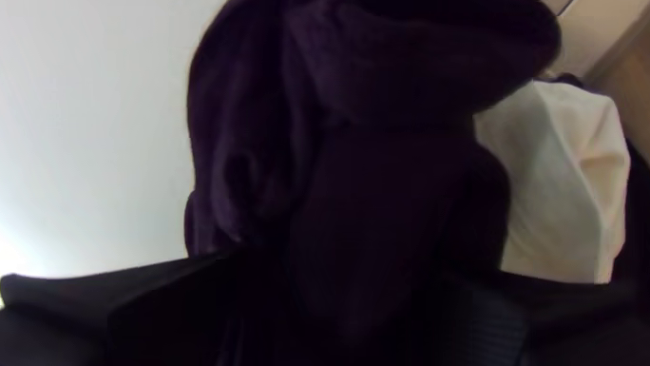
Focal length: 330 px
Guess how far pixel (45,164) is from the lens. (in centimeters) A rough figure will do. The camera is separated from pixel (45,164) by 39 centimeters.
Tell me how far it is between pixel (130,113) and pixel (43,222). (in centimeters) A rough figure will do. The 3D distance between pixel (130,113) and pixel (43,222) comes to 42 centimeters.
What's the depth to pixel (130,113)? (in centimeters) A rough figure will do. Pixel (130,113) sits 38 centimeters from the camera.
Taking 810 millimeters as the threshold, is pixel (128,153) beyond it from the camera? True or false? False.
